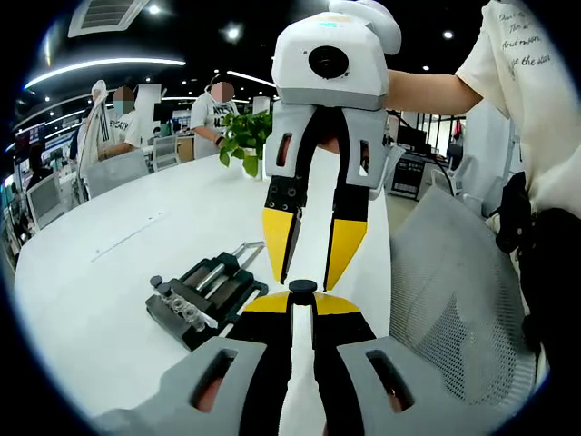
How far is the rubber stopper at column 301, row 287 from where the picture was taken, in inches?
4.7 inches

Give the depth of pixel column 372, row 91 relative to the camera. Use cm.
10.1 centimetres

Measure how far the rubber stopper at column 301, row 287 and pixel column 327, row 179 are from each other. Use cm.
76.6 centimetres

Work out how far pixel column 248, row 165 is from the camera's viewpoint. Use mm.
720 millimetres

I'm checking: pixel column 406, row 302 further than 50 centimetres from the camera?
no

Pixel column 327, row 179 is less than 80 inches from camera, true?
yes

